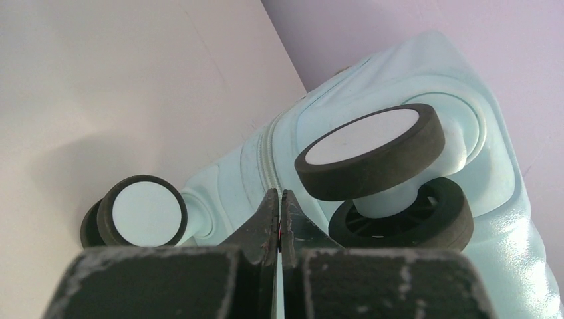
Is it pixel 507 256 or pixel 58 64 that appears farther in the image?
pixel 58 64

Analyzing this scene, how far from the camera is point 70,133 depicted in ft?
0.65

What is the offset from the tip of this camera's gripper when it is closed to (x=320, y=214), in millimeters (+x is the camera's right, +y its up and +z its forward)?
(23, -14, 17)

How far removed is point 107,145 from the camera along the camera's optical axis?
21.8cm

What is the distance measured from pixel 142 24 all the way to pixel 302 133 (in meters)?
0.22

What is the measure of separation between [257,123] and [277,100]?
0.08 m

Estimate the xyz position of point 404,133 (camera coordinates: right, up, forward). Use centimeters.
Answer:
(4.2, 0.9, 9.7)

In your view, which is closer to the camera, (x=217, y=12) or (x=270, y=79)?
(x=217, y=12)

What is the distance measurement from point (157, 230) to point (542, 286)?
0.22 metres

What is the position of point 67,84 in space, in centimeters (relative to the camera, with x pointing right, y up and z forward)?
(-15.8, 5.6, 20.7)

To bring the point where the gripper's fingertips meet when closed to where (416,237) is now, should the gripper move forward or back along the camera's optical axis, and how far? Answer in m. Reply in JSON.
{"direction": "back", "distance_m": 0.051}

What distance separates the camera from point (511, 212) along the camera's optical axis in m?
0.14

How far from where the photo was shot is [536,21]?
43.2cm

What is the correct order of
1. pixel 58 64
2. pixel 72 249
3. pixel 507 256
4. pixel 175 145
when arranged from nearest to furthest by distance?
pixel 507 256 < pixel 72 249 < pixel 58 64 < pixel 175 145

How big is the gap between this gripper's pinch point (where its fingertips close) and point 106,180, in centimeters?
14.3

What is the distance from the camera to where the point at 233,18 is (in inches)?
16.29

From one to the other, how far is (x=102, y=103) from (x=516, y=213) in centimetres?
27.9

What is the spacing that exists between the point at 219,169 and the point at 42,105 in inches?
4.92

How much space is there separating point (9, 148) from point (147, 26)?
172 millimetres

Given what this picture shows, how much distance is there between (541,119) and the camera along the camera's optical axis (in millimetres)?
483

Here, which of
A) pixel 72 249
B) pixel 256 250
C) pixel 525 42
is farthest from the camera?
pixel 525 42

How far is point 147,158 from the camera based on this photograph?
241mm

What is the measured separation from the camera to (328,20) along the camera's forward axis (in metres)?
0.54

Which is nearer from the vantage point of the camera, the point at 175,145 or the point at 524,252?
the point at 524,252

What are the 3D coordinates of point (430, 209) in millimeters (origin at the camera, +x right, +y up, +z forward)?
(56, -18, 108)

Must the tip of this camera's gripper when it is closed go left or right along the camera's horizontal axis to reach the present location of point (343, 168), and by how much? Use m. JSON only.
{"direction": "right", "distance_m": 0.021}

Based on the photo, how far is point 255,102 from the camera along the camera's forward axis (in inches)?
15.61
